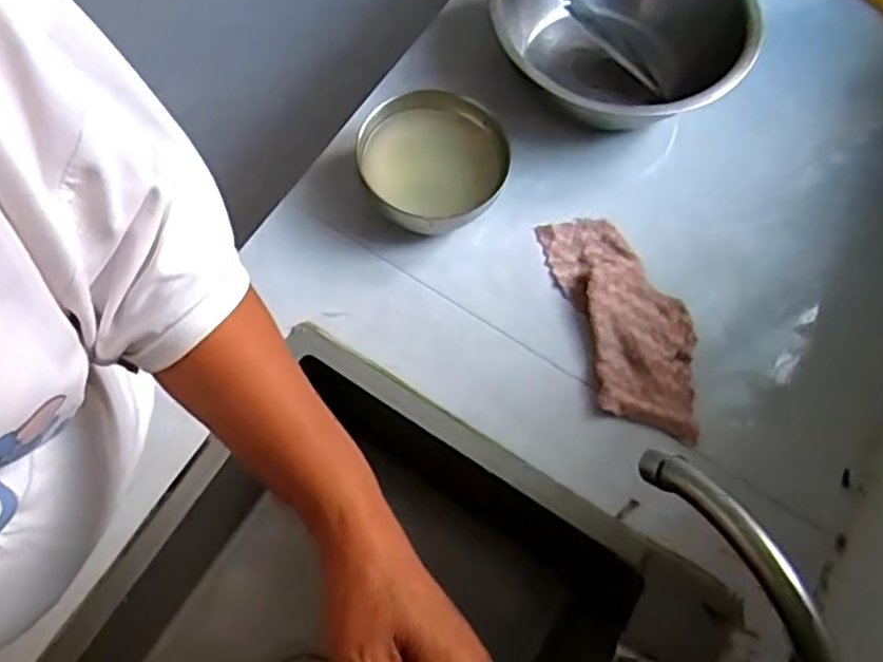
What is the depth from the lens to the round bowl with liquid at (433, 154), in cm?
70.5
